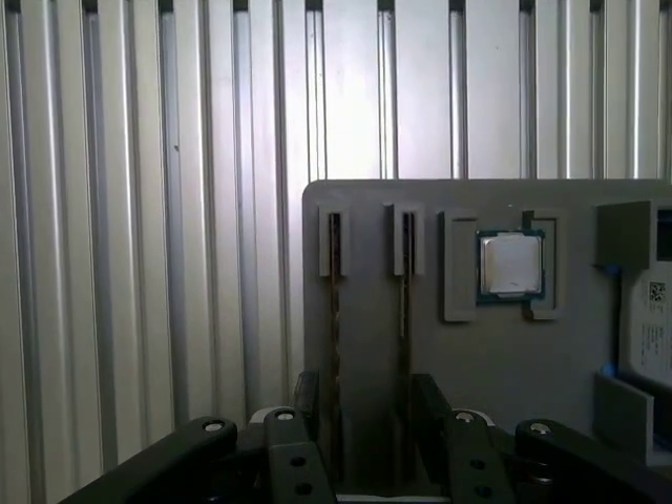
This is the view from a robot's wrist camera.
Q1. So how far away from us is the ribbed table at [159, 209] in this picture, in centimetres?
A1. 22.4

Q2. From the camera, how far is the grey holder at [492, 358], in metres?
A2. 0.225

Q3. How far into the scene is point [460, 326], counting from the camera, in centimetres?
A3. 22.3

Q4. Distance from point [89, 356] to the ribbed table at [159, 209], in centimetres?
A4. 8.9

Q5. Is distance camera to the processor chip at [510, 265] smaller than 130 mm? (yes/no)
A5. No

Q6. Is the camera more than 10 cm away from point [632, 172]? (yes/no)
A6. Yes

